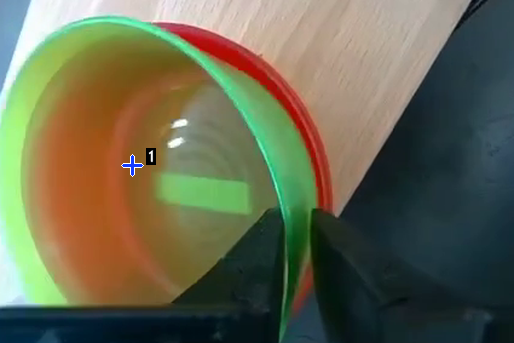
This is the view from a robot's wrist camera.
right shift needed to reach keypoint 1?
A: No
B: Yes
A
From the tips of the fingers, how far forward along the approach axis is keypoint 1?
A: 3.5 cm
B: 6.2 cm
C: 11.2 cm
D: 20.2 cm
B
